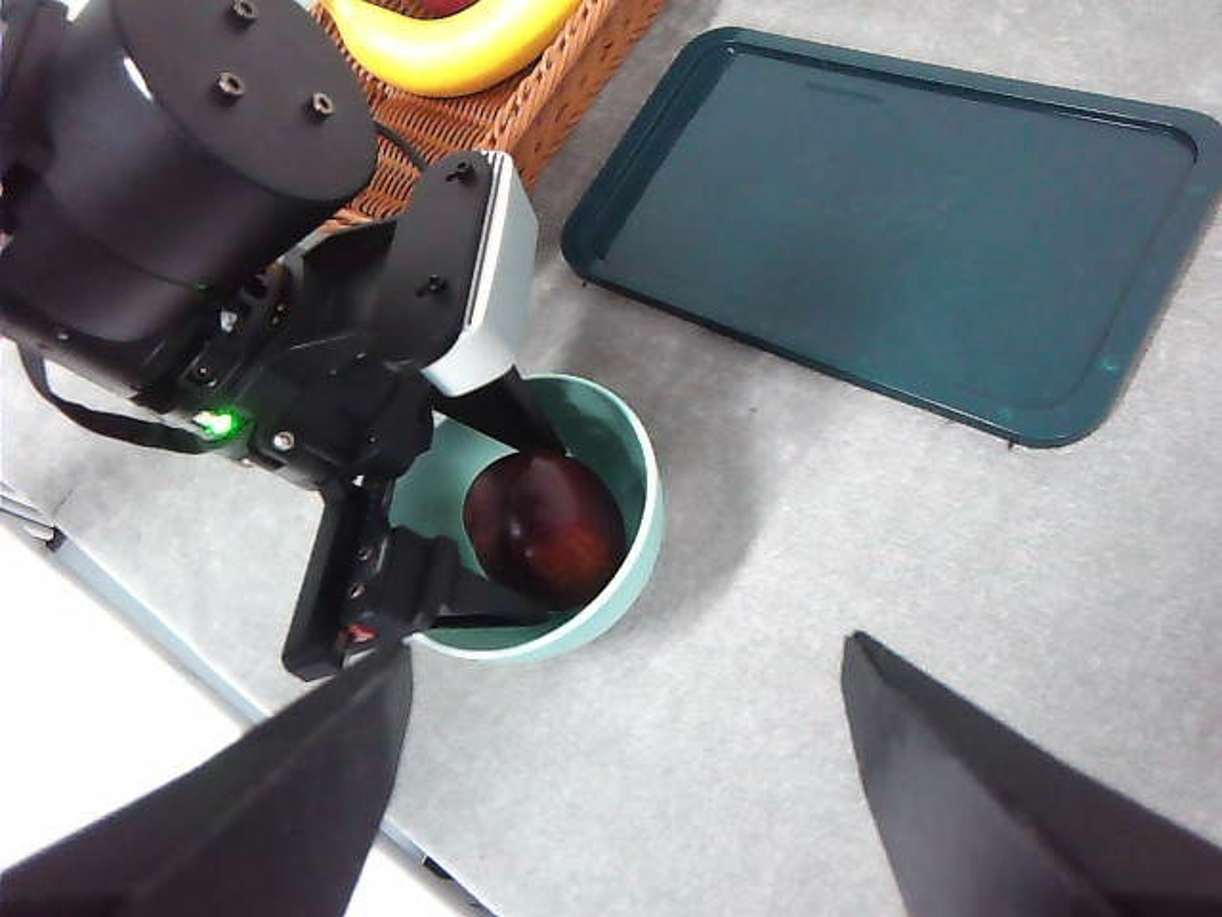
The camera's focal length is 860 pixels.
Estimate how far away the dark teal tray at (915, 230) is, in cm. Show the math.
Real size: about 26.8 cm
Opposite edges: (646, 105), (1166, 301)
Size in pixels = sqrt((1166 - 646)^2 + (301 - 105)^2) = 556 px
Depth = focal length * real size / size in pixels = 860 * 26.8 / 556 = 41.5 cm
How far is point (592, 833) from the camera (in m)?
0.328
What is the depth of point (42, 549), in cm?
49.1
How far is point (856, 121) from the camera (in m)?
0.416
